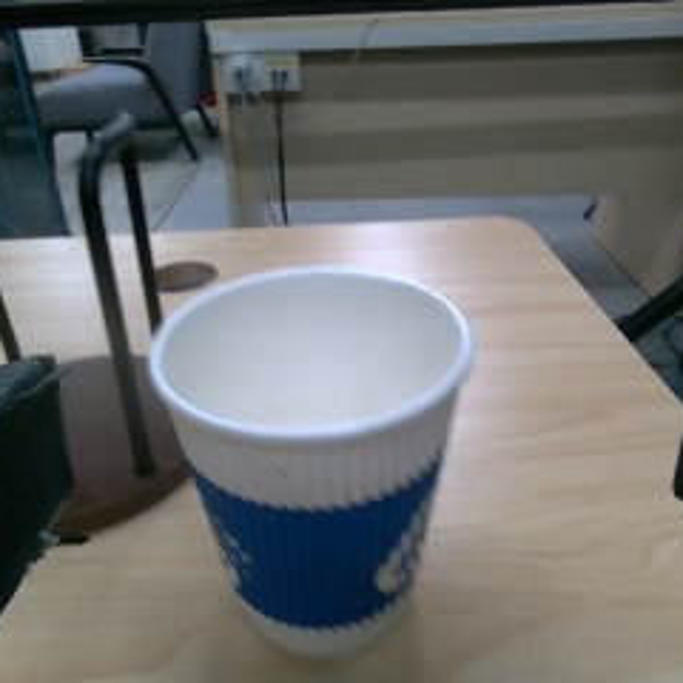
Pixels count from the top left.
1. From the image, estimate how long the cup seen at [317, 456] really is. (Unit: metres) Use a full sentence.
Along its longest axis, the cup seen at [317, 456] measures 0.101 metres.
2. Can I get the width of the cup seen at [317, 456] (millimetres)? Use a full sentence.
Edge to edge, the cup seen at [317, 456] spans 64 millimetres.
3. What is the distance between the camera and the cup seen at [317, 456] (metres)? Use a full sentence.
The cup seen at [317, 456] lies at roughly 0.127 metres from the camera.
